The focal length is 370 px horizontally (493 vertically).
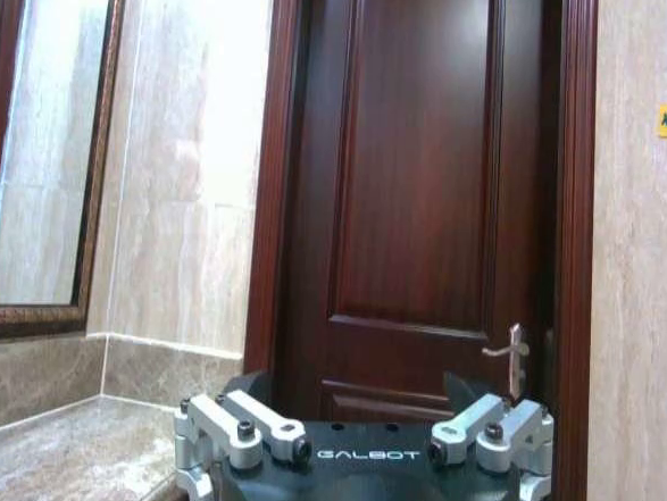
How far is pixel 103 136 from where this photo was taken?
92.6cm

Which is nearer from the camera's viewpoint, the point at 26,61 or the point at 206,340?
the point at 206,340

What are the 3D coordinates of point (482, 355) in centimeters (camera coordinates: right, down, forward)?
(39.7, 20.8, 97.6)

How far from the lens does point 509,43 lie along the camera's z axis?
1.060 meters

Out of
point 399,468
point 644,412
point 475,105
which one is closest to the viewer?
point 399,468

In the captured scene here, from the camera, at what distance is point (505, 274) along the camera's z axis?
0.998 m

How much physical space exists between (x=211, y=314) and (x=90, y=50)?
67.2 centimetres

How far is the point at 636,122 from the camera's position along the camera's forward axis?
0.910 meters

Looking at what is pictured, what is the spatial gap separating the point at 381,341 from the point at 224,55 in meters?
0.742

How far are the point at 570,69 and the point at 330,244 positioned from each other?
0.704 m

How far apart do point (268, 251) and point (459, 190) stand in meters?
0.542

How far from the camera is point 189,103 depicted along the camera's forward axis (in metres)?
1.043

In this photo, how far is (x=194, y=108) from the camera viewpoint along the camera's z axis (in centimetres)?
104.1

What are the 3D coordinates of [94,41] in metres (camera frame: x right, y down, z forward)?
(-0.681, -0.447, 1.062)

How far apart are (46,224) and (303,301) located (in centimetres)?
73.7

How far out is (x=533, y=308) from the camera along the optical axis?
976mm

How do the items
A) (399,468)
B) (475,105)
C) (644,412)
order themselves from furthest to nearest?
(475,105) > (644,412) > (399,468)

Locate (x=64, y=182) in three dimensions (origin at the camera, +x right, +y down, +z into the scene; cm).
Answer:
(-75.8, -14.4, 104.5)

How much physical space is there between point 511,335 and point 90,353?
1.072 metres

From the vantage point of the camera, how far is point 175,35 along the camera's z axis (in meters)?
1.065

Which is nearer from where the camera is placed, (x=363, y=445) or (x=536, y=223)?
(x=363, y=445)

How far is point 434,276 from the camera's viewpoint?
3.336ft

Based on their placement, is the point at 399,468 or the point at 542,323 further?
the point at 542,323
